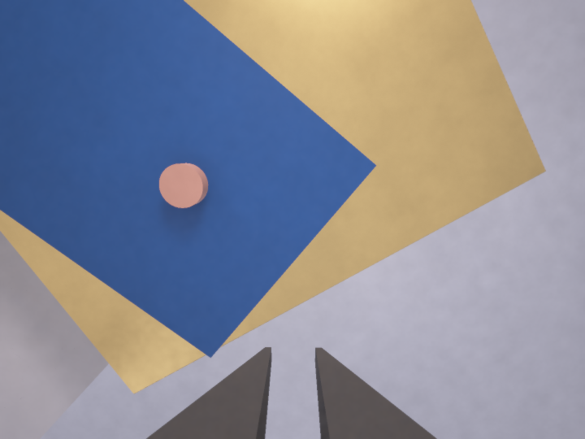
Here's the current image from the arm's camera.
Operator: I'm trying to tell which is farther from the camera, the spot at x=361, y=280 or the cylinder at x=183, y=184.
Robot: the spot at x=361, y=280
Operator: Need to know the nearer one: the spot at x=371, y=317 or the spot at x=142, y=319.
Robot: the spot at x=142, y=319
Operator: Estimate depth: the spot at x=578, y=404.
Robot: approximately 127.0 cm
